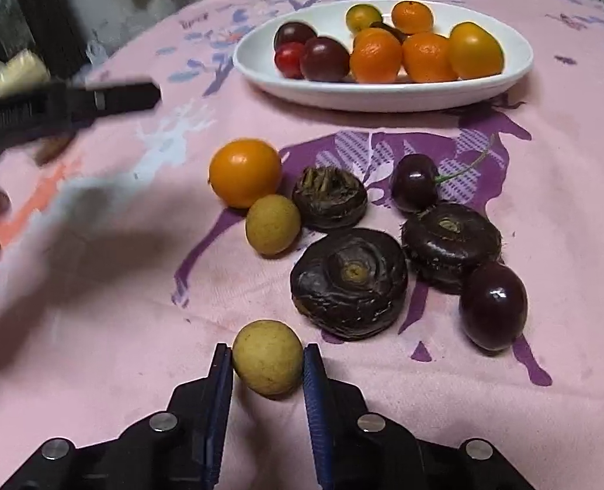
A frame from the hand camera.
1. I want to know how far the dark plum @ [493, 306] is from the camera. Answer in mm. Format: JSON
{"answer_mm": 107}
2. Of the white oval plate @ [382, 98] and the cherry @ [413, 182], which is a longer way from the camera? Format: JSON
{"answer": "white oval plate"}
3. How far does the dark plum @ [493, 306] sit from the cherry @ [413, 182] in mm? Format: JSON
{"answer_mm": 69}
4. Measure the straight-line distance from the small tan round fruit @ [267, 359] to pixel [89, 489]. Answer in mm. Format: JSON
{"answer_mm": 70}
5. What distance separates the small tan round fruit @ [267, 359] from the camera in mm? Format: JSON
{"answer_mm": 114}
